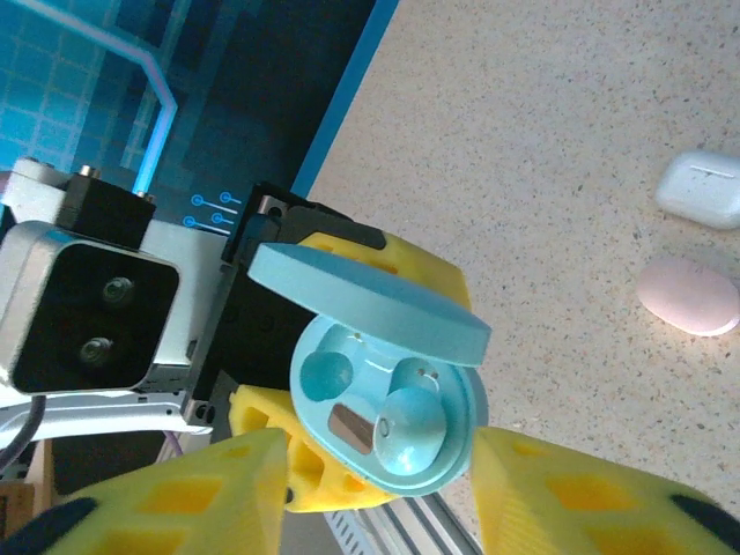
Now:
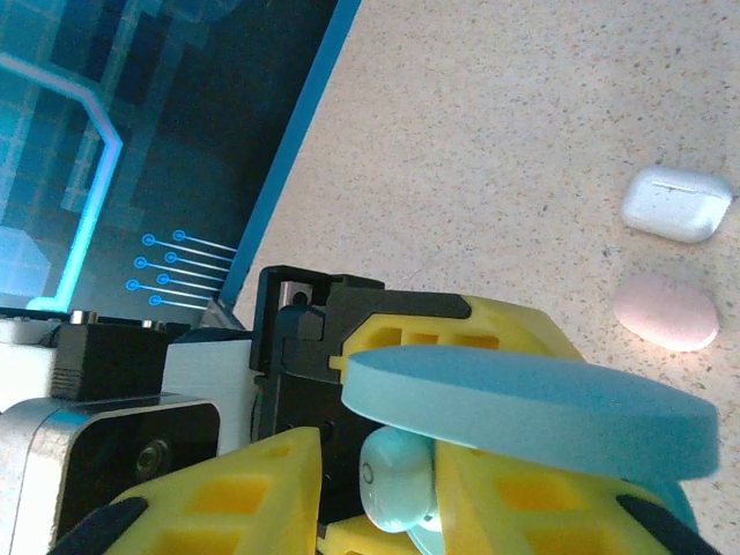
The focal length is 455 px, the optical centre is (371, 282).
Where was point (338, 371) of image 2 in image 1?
moved
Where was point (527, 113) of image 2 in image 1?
[571, 91]
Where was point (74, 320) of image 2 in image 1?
moved
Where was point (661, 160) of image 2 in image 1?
[704, 143]
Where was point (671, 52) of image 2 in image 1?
[727, 31]
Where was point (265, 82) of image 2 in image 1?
[314, 50]
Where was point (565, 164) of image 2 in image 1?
[605, 144]
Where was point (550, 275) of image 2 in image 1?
[579, 254]
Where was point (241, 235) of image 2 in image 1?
hidden
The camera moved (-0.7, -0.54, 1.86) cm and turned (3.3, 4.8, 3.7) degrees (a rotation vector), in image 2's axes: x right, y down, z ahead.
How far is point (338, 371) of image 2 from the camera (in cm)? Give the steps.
Same point in image 1: it moved, so can't triangulate
Estimated depth ≈ 11.9 cm
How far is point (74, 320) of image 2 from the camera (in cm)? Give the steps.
Same point in image 1: it moved, so can't triangulate
Estimated depth ≈ 9.7 cm
